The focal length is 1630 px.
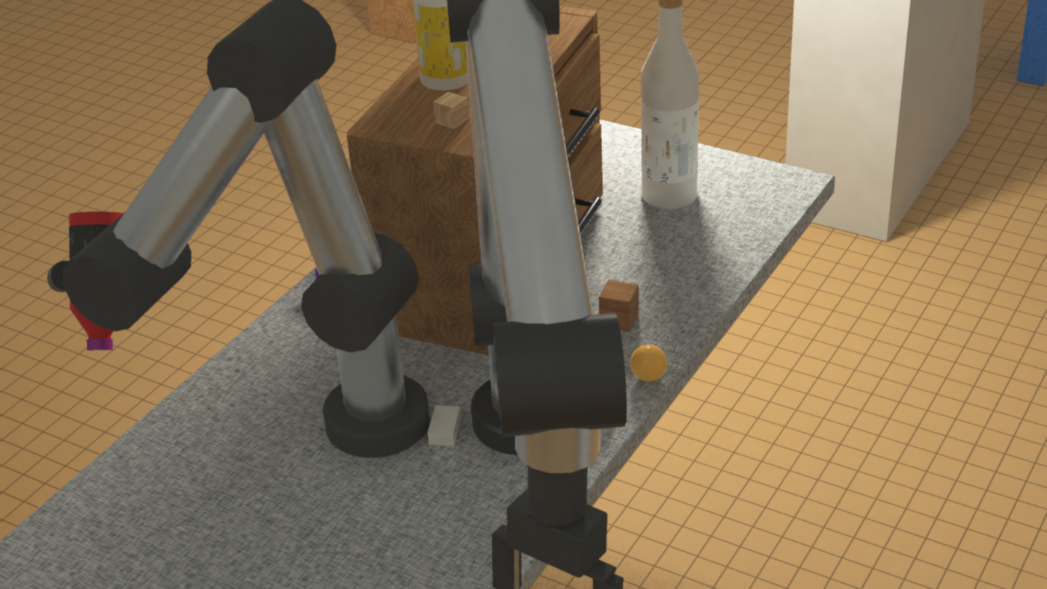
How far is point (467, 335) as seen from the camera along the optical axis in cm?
195.5

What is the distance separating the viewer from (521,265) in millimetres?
1278

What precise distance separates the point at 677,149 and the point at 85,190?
5.750 feet

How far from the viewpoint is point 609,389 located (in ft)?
4.025

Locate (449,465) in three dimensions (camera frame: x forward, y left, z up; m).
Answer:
(1.802, 0.082, -0.188)

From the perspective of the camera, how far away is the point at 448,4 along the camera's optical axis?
54.65 inches

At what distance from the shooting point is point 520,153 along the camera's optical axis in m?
1.317

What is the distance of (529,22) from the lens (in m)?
1.379

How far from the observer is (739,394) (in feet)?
9.280

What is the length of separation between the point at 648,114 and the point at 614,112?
4.998 feet

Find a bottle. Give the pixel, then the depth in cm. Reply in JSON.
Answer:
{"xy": [669, 115], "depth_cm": 212.0}

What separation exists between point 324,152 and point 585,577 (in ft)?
3.491

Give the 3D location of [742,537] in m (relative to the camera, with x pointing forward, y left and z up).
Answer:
(2.545, -0.342, -0.378)

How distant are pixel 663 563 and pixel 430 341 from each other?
2.339 feet

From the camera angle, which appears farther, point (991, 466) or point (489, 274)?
point (991, 466)

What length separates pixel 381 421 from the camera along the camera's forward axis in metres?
1.814

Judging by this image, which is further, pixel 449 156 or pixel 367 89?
pixel 367 89

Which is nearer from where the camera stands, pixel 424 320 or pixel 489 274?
pixel 489 274
